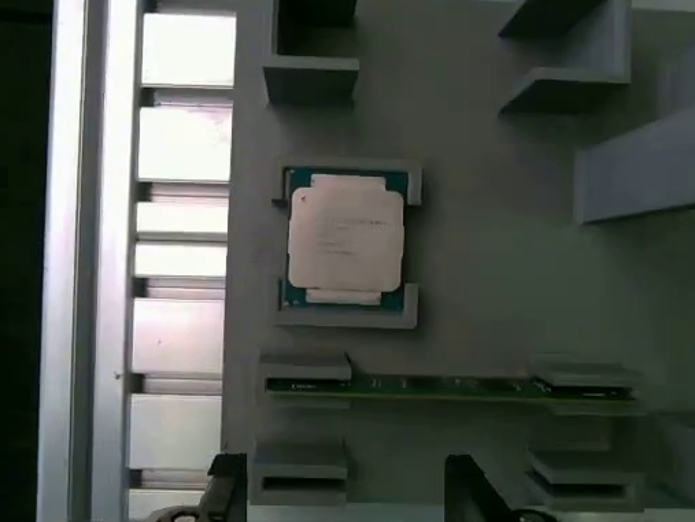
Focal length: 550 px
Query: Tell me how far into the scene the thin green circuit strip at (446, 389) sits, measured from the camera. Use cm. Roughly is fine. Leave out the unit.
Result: 21
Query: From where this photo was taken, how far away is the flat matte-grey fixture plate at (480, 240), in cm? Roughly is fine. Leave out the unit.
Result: 22
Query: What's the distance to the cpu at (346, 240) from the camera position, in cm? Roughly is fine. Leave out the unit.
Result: 20
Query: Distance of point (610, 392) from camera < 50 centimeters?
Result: yes
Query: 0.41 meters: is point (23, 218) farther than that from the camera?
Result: yes
